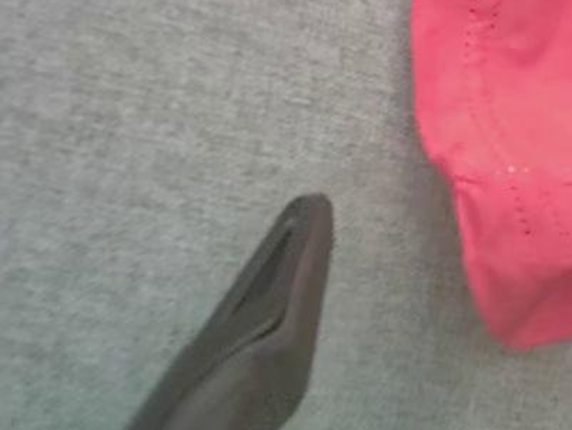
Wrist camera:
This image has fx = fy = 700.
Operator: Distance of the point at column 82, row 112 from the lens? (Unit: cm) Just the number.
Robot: 11.8
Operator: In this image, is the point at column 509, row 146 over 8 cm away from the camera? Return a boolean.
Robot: true
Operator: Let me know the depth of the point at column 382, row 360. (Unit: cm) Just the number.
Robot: 12.5
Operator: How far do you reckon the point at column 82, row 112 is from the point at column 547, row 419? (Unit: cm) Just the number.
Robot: 9.8
